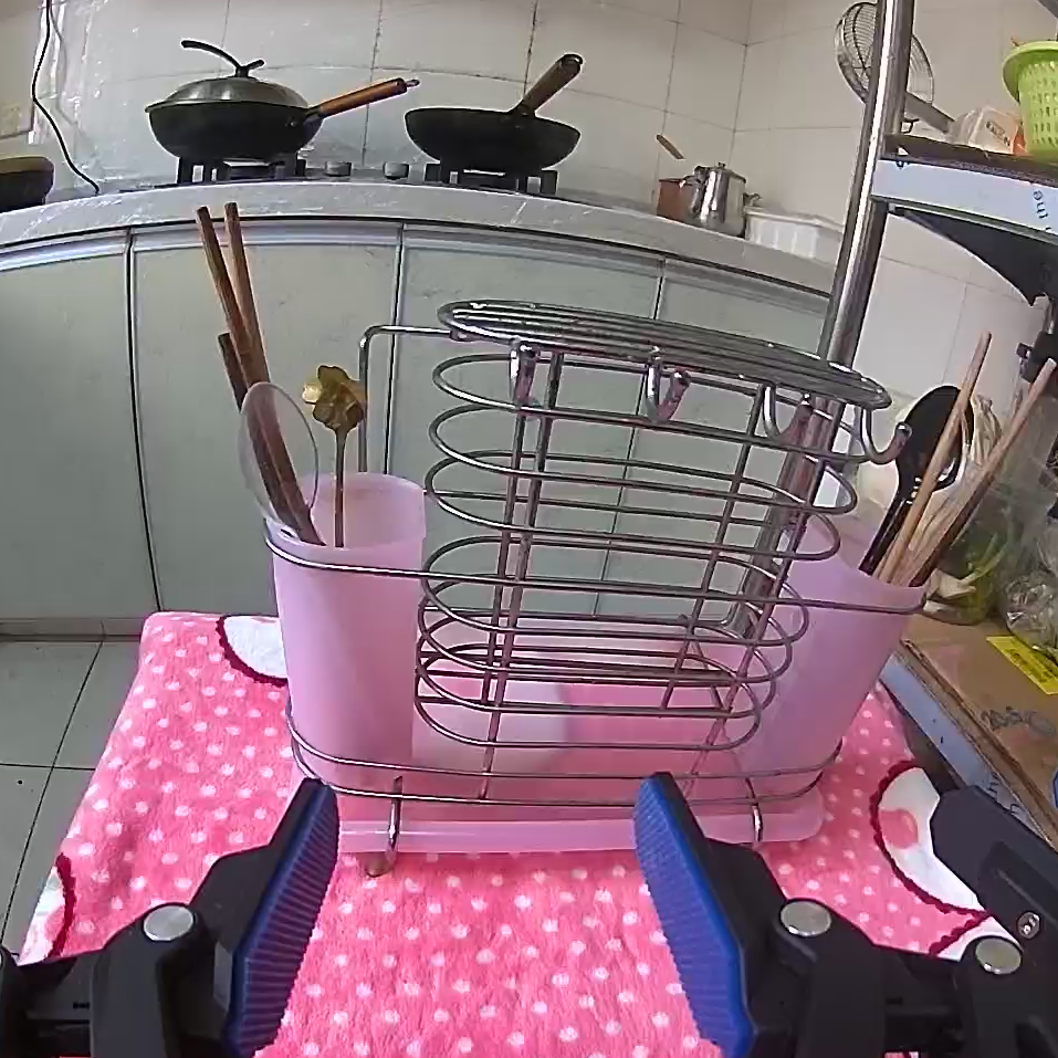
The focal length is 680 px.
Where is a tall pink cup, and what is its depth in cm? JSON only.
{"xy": [346, 625], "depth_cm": 24.5}
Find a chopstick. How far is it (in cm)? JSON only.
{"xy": [954, 420], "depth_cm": 24.7}
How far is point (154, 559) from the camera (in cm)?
105.0
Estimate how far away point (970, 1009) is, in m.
0.056
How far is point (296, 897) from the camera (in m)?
0.092
